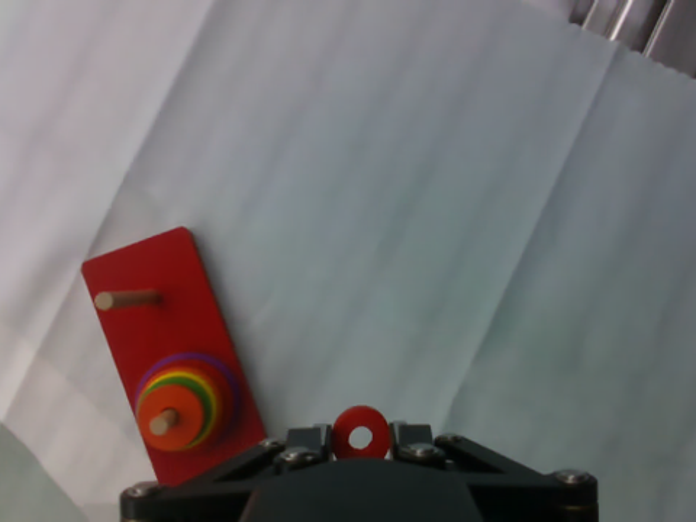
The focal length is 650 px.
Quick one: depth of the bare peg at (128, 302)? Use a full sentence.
The range from the camera to the bare peg at (128, 302) is 12.3 inches.

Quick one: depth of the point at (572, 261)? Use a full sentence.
The range from the camera to the point at (572, 261) is 14.4 inches.

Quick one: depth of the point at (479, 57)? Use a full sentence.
The range from the camera to the point at (479, 57) is 14.7 inches.

